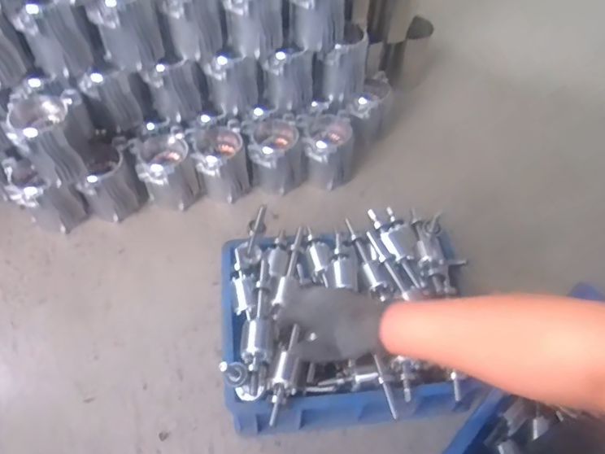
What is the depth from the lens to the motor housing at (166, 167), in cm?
105.6
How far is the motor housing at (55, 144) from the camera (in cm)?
90.5
